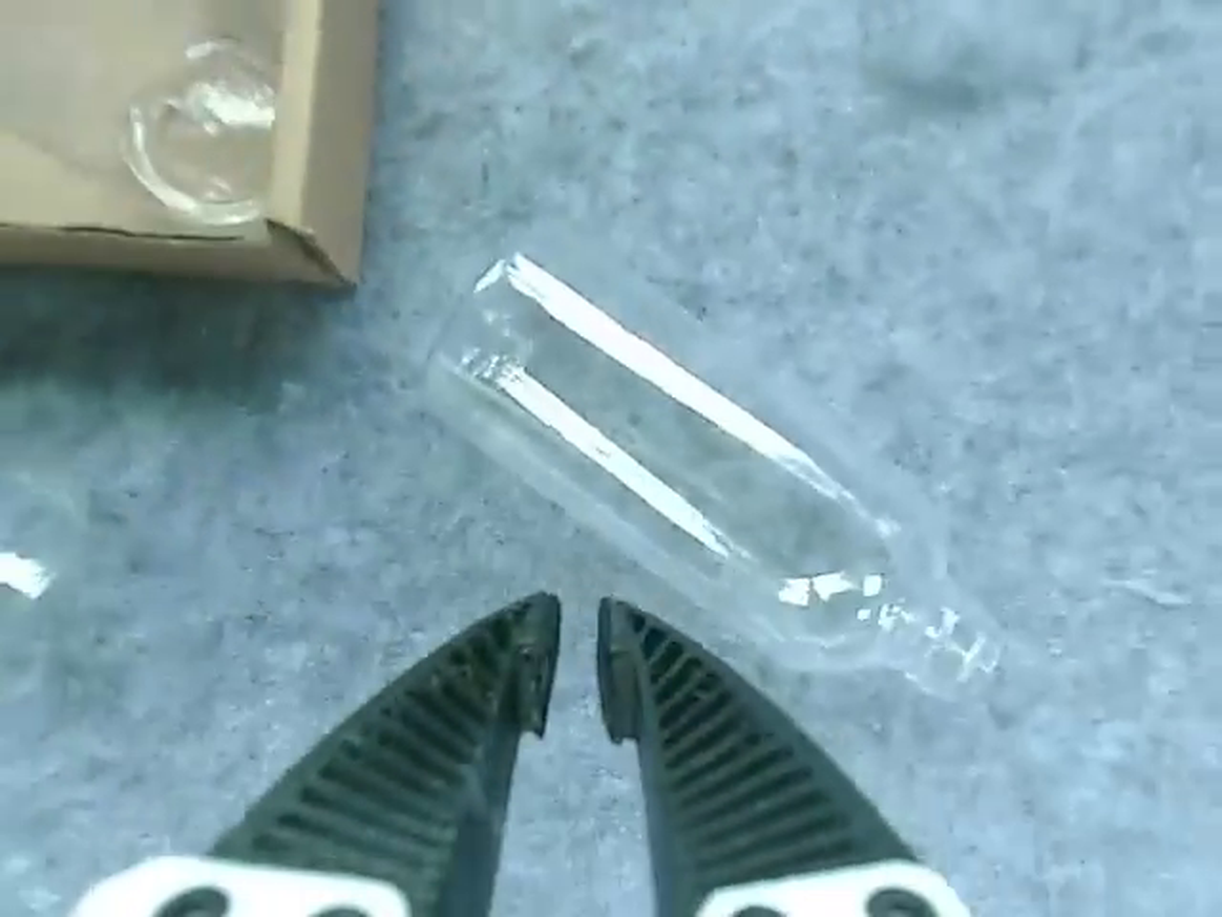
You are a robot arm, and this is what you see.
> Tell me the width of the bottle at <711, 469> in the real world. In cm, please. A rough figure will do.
5 centimetres
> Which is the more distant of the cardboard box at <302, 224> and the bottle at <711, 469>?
The bottle
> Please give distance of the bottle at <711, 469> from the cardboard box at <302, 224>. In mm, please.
88 millimetres
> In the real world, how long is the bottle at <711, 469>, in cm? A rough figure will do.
13 centimetres
